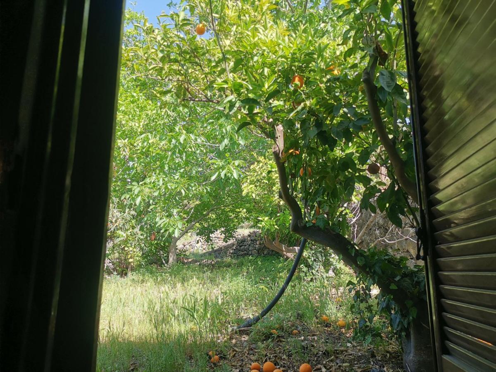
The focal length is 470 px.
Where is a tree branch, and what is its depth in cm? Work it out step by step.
Position in the image: (329, 235)
Endpoints: (272, 153), (404, 307)
Span in pixels = √((404 − 272)² + (307 − 153)²) = 203 px
Real span ≈ 123.6 cm
Distance = focal length × real span ÷ span in pixels = 470 × 123.6 ÷ 203 = 286.2 cm
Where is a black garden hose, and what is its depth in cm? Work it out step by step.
Position in the image: (278, 293)
Endpoints: (235, 329), (305, 239)
Span in pixels = √((305 − 235)² + (329 − 239)²) = 114 px
Real span ≈ 84.9 cm
Distance = focal length × real span ÷ span in pixels = 470 × 84.9 ÷ 114 = 350.0 cm
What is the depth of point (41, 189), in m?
1.266
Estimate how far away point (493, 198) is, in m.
1.546
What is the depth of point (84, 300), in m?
1.299
